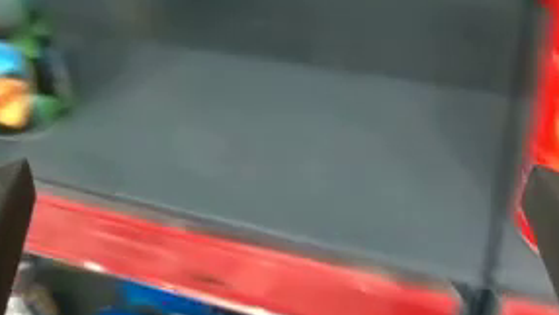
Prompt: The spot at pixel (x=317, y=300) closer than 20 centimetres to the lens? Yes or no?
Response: No

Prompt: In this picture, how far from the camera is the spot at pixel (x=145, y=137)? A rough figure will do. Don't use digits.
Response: Forty centimetres

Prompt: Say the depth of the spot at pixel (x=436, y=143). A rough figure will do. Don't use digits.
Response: Thirty-seven centimetres

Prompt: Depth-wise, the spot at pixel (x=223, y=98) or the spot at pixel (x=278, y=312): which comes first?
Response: The spot at pixel (x=278, y=312)

